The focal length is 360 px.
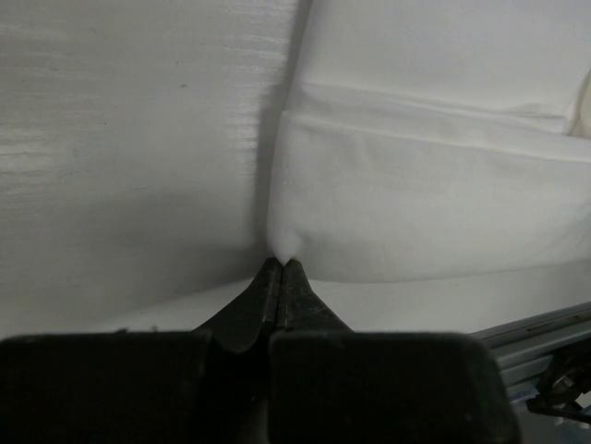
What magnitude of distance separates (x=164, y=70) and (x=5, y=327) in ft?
0.347

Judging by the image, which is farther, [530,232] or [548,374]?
[548,374]

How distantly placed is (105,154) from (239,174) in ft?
0.139

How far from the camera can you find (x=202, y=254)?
139mm

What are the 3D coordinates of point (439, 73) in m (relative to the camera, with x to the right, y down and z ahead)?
(0.051, -0.056, 0.131)

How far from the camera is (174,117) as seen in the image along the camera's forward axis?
0.111 metres

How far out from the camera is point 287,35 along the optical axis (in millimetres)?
110

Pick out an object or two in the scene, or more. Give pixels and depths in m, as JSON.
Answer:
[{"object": "white cloth", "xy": [416, 213], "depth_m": 0.157}]

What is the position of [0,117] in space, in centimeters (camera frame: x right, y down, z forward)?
(-8.0, -2.9, 9.7)

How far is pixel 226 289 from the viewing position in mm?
151

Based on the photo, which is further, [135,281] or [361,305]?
[361,305]

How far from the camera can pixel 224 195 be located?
0.130m

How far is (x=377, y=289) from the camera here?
182 millimetres

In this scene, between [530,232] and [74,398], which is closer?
[74,398]

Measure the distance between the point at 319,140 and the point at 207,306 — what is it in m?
0.083

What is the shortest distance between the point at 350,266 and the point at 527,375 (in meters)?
0.254

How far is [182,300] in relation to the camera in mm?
146

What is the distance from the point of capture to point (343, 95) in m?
0.123
